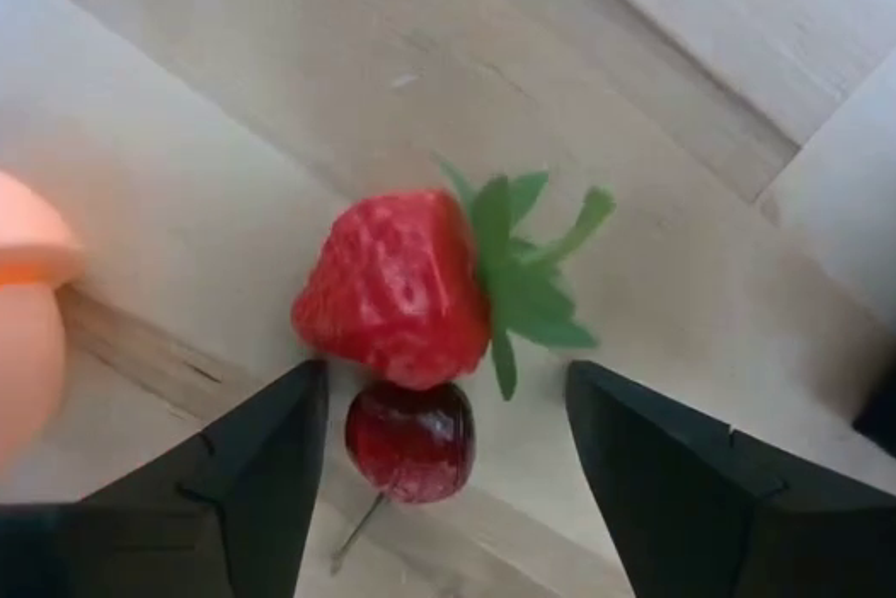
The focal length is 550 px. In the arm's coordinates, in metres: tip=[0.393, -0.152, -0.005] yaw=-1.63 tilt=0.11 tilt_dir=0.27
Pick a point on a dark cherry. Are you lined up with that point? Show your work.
Dark cherry: at (411, 437)
Going straight down, the gripper lands at: (462, 386)
Gap right in the image ≈ -0.010 m
Gap up in the image ≈ -0.006 m
Image right, in the arm's axes = (cos(yaw), sin(yaw)) = (cos(-1.63), sin(-1.63)) = (-0.059, -0.998)
Image up, in the arm's axes = (-sin(yaw), cos(yaw)) = (0.998, -0.059)
Move = gap right * image right + gap up * image up = -0.010 * (-0.059, -0.998) + (-0.006) * (0.998, -0.059) = (-0.005, 0.010) m
Target = tip + move = (0.393, -0.152) + (-0.005, 0.010) = (0.388, -0.142) m
Distance to move = sqrt((-0.005)^2 + 0.010^2) = 0.011 m
Lined up (within 0.02 m)? 0.011 < 0.02, so yes
